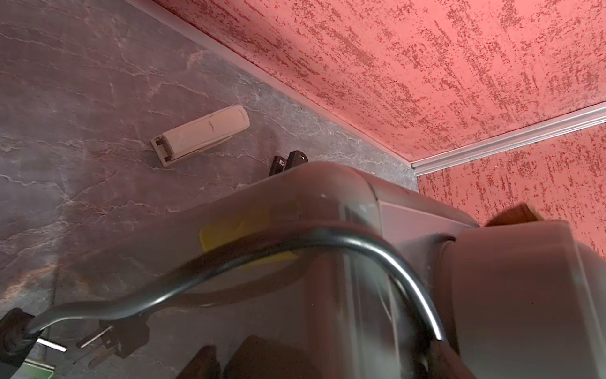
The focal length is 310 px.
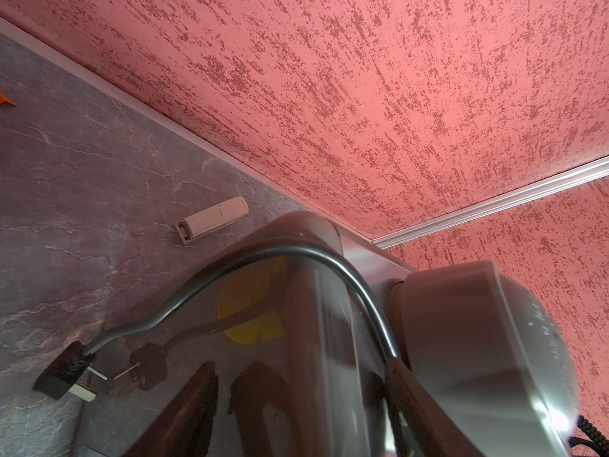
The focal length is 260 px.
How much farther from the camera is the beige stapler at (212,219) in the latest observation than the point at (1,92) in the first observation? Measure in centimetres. 9.3 cm
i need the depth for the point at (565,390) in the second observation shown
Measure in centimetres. About 9.2 cm
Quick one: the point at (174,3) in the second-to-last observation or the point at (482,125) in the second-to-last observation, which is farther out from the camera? The point at (482,125) in the second-to-last observation
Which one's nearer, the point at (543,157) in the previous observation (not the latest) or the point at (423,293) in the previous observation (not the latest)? The point at (423,293) in the previous observation (not the latest)
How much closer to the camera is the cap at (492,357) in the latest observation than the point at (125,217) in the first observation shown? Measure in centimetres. 21.3 cm
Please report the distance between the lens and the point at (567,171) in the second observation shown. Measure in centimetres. About 68.4 cm
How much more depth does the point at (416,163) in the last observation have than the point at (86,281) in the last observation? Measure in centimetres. About 32.5 cm
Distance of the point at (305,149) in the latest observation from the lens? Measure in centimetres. About 50.0 cm
